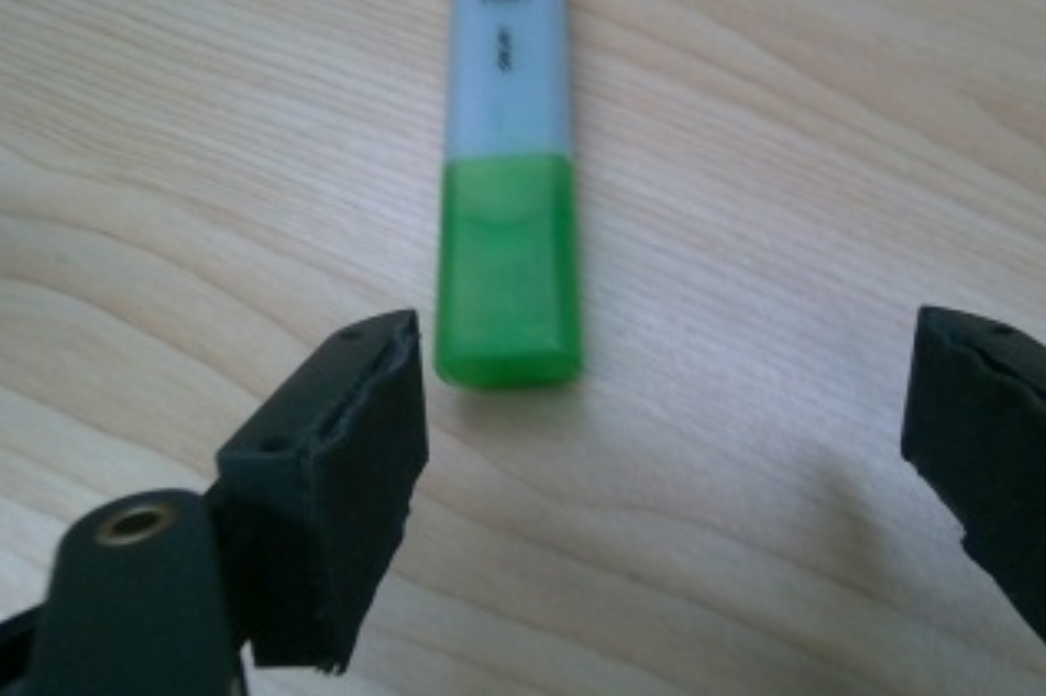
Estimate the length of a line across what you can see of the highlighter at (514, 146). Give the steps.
Real size ≈ 2.2 cm
Endpoints: (447, 146), (569, 146)
Size in pixels = 569 − 447 = 122 px
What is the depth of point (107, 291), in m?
0.138
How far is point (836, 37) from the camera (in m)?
0.163
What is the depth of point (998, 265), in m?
0.135
